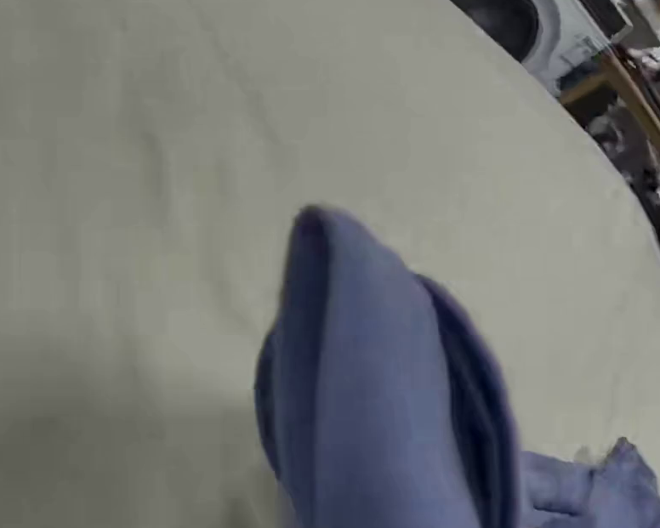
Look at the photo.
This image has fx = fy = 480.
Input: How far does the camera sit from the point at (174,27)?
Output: 33.3 cm
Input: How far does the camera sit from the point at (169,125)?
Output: 29.3 cm
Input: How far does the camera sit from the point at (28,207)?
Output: 21.6 cm
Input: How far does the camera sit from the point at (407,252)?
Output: 38.8 cm
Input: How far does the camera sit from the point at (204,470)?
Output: 21.5 cm
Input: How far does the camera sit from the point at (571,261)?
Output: 61.7 cm
